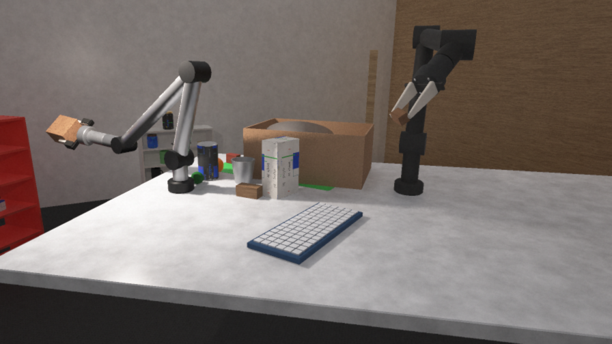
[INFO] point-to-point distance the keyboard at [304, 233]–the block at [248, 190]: 31.5 cm
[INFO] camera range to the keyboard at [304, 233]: 82.9 cm
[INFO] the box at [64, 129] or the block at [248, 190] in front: the block
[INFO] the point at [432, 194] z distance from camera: 116.5 cm
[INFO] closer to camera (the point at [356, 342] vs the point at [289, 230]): the point at [289, 230]
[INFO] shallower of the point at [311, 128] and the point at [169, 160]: the point at [169, 160]
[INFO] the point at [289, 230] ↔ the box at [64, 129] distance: 98.4 cm
